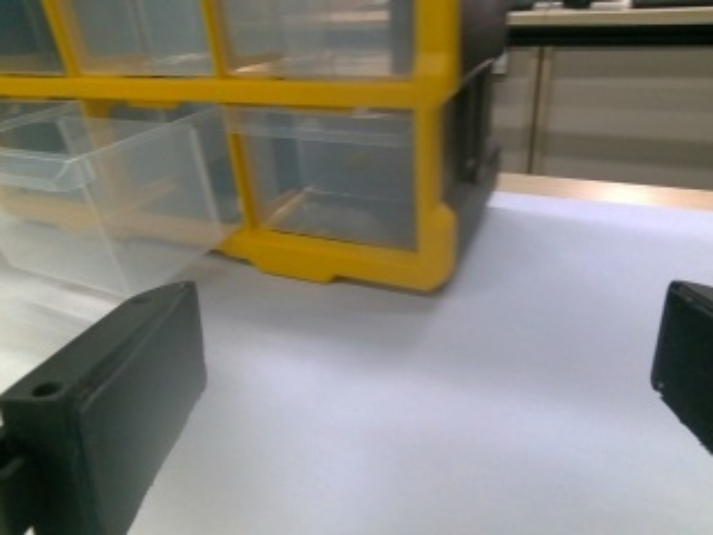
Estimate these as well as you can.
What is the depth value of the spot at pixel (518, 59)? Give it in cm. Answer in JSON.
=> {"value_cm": 130.3}
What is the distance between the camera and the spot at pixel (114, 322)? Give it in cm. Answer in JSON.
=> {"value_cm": 7.9}
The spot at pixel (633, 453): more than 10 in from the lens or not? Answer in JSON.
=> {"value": false}
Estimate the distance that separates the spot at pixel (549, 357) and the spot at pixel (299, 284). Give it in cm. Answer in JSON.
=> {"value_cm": 15.3}
